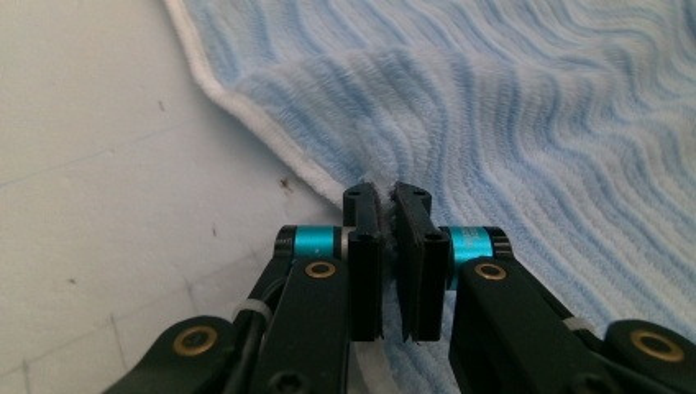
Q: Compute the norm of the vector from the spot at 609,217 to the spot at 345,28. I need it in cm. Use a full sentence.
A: The distance from the spot at 609,217 to the spot at 345,28 is 12.7 centimeters.
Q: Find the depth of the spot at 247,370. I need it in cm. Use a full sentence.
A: In this image, the depth of the spot at 247,370 is roughly 5.3 centimeters.
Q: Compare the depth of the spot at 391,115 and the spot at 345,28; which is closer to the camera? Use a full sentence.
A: When the spot at 391,115 and the spot at 345,28 are compared by distance to the camera, the closer is the spot at 391,115.
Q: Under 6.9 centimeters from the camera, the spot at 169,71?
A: No.
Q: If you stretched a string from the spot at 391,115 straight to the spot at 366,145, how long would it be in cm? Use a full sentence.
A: The Euclidean distance from the spot at 391,115 to the spot at 366,145 measures 1.7 centimeters.
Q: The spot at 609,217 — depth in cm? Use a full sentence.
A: The depth at the spot at 609,217 is 11.9 centimeters.
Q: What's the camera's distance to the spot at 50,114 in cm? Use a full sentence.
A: Along the camera's viewing axis, the spot at 50,114 is 12.6 centimeters out.
